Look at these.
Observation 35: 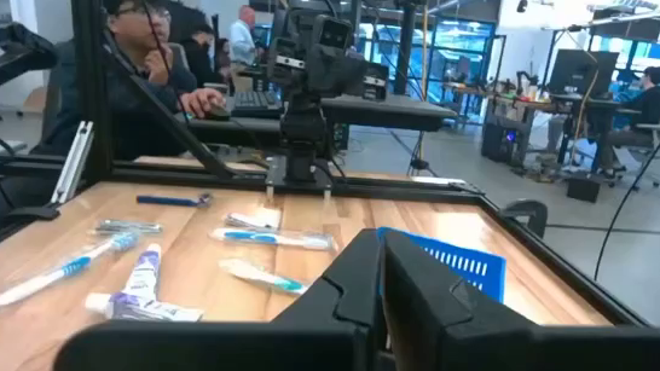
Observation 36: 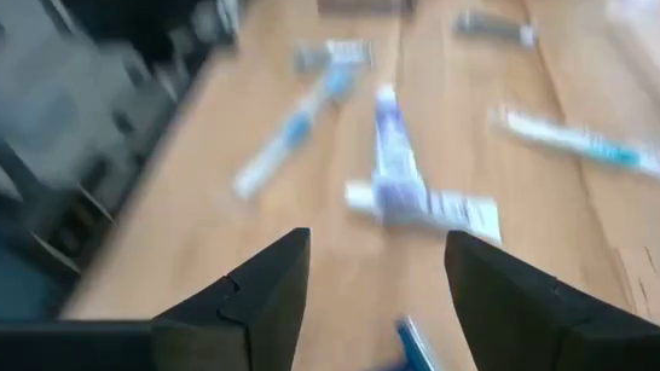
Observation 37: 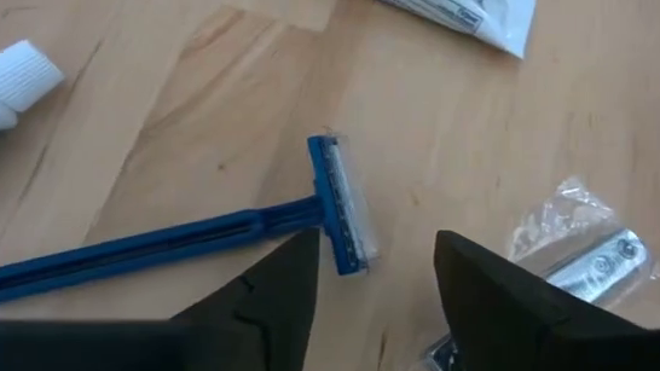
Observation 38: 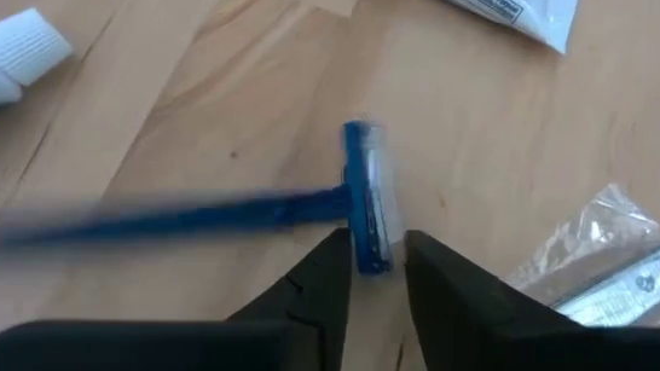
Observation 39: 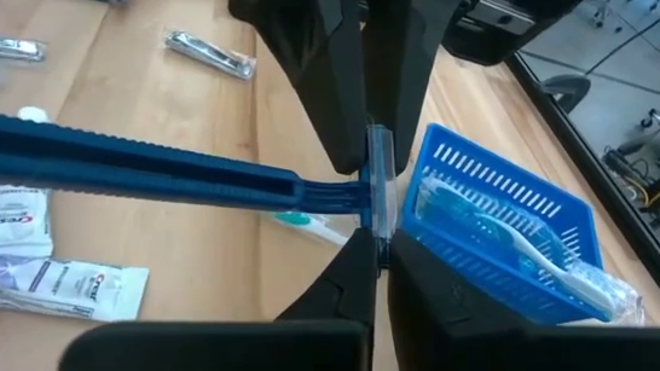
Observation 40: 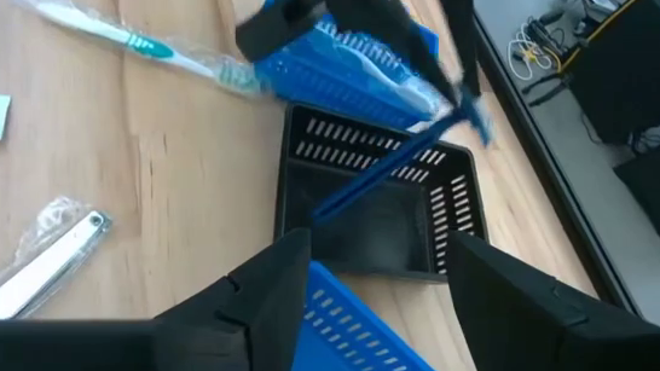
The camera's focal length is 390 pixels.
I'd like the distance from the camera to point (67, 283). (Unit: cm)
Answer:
approximately 21.9 cm
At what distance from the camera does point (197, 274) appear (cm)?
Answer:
approximately 24.5 cm
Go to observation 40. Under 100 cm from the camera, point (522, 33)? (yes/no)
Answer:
no
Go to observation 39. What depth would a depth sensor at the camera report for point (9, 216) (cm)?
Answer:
approximately 21.4 cm
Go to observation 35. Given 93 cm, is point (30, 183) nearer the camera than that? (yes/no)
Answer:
yes
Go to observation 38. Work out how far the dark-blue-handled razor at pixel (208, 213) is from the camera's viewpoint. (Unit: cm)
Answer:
approximately 11.6 cm
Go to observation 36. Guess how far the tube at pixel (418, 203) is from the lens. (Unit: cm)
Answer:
approximately 25.0 cm
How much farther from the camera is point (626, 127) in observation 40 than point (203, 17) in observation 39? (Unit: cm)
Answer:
157.2 cm
